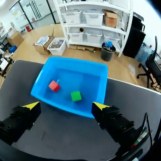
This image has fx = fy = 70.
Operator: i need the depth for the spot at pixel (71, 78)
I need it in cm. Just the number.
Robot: 28.3
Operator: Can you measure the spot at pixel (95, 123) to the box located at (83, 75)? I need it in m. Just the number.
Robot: 0.190
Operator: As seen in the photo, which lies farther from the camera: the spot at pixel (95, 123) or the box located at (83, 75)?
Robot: box located at (83, 75)
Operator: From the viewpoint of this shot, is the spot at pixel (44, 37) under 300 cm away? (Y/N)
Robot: Y
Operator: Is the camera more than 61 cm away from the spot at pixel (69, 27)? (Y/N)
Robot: Y
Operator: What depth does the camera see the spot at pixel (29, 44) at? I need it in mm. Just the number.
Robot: 1628
